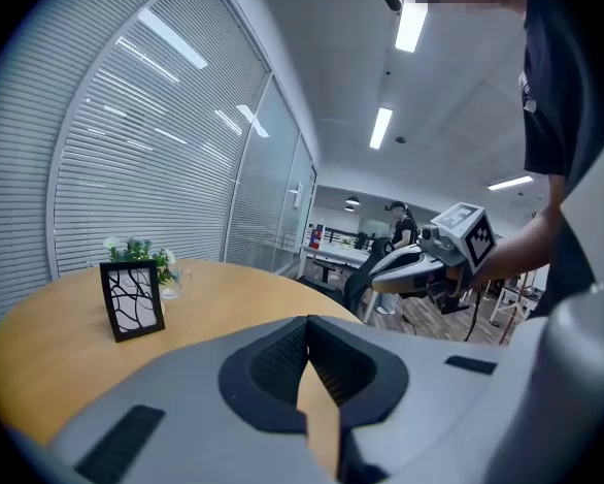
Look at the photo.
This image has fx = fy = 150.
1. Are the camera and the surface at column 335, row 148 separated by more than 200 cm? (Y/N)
Y
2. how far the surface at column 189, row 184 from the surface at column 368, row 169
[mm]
approx 4003 mm
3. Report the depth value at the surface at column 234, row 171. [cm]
About 111.8 cm from the camera.
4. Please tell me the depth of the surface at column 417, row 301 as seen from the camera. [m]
The camera is 2.537 m from the surface at column 417, row 301.
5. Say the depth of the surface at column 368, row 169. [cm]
Approximately 358.9 cm.
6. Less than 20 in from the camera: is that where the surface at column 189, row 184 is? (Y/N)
N
